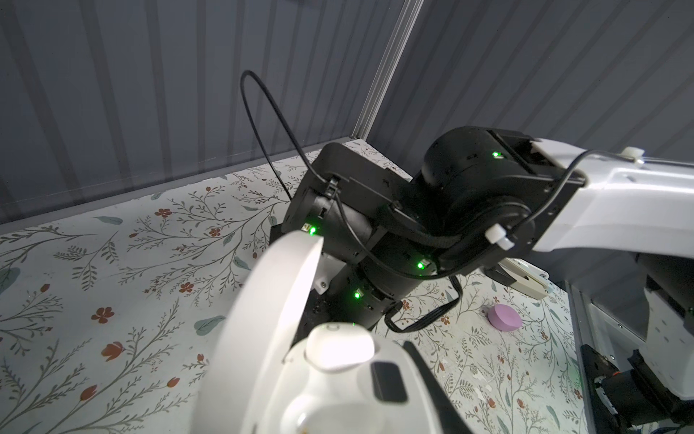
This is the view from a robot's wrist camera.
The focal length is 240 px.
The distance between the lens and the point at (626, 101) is 49.7 cm.
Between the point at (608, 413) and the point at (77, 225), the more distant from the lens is the point at (608, 413).
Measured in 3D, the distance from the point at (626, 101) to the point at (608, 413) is 55.2 cm.
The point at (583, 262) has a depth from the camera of 63.3 cm.
